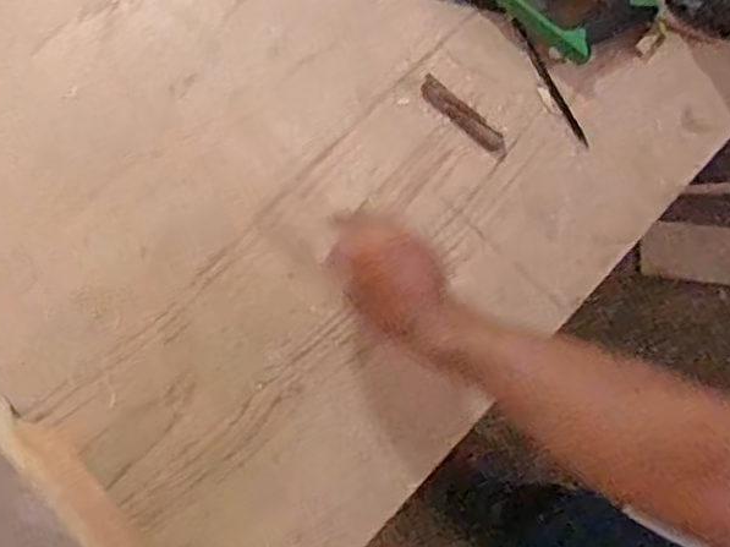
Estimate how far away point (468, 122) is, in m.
0.743
